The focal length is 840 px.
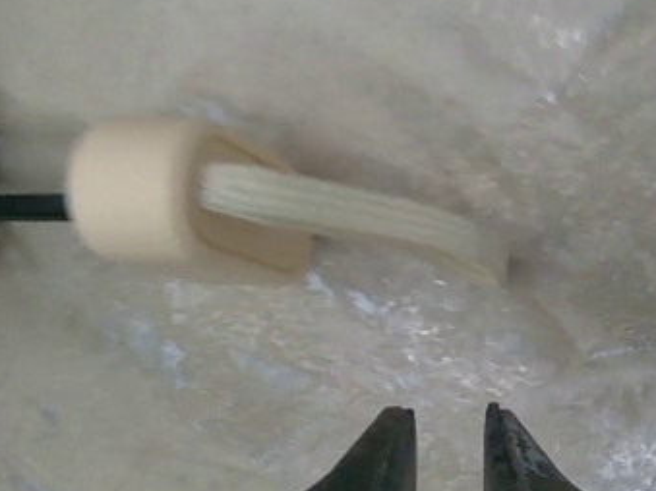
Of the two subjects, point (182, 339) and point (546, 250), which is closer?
point (546, 250)

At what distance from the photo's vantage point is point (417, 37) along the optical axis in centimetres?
18.5

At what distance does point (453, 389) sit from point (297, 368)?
4.0cm

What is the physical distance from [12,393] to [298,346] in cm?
9.1

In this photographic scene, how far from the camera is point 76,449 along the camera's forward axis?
9.61 inches

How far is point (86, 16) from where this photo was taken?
21.5cm

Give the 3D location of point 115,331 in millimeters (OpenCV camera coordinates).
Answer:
(-55, 23, 230)

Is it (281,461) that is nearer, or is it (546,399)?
(546,399)

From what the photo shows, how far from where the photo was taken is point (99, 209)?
0.502ft

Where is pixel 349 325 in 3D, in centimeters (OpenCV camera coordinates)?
(0.6, 2.0, 20.4)

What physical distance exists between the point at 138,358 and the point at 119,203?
88 mm

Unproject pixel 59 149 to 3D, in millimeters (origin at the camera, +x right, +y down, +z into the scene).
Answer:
(-66, -23, 226)

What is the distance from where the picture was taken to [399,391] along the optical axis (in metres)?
0.202

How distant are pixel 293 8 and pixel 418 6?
0.029 metres

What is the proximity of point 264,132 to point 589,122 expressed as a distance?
0.246 ft

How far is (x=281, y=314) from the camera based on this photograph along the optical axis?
21.1 centimetres

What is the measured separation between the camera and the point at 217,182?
14.8 cm

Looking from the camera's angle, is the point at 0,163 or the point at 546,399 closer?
the point at 546,399

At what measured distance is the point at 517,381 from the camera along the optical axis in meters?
0.190

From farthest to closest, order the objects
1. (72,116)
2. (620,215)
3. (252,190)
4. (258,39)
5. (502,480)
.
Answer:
(72,116), (258,39), (620,215), (252,190), (502,480)

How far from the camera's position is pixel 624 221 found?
0.174 meters

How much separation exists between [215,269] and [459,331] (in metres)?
0.061

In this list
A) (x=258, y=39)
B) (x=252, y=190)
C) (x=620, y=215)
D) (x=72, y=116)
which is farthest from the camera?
(x=72, y=116)
